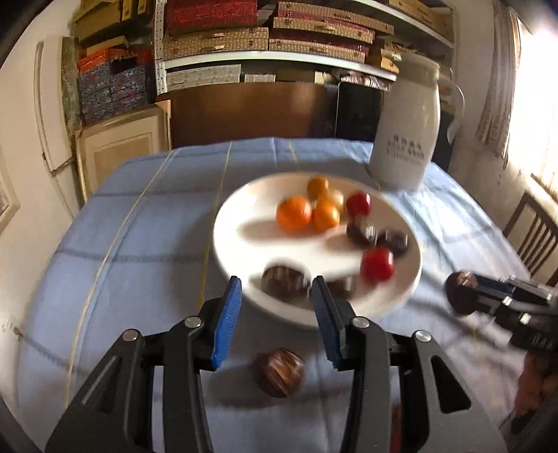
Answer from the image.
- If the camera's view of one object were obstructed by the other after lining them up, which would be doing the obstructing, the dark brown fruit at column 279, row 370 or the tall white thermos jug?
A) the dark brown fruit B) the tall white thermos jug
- A)
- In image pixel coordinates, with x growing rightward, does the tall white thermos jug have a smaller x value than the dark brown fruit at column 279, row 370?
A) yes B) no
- B)
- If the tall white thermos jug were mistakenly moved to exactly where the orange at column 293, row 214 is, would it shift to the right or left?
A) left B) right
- A)
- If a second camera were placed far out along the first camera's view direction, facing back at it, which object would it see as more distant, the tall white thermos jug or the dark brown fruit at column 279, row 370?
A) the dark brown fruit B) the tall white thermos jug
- A)
